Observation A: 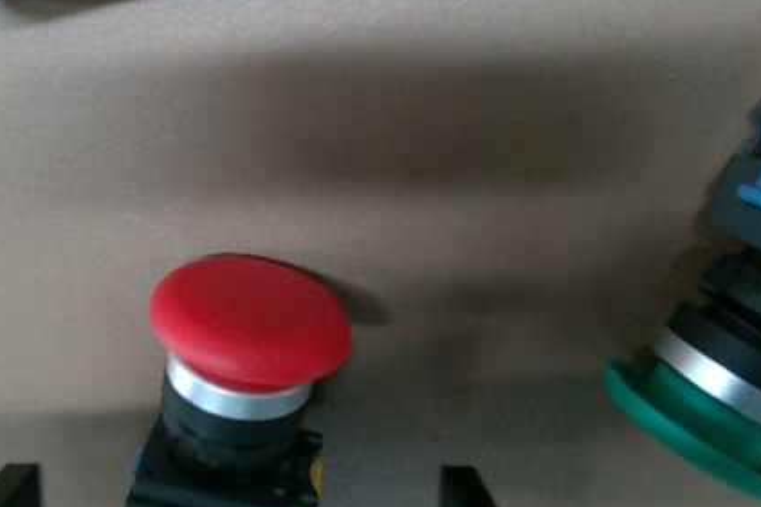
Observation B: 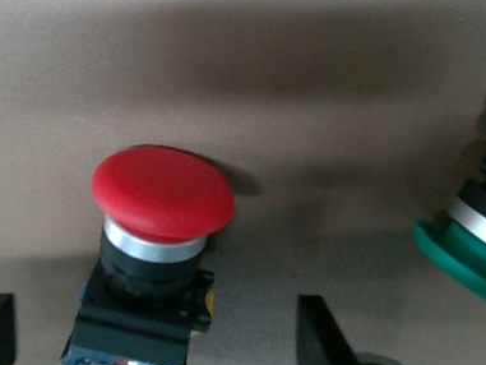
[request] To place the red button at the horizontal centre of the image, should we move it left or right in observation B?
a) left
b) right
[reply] b
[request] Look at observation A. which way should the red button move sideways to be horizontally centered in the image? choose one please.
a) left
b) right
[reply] b
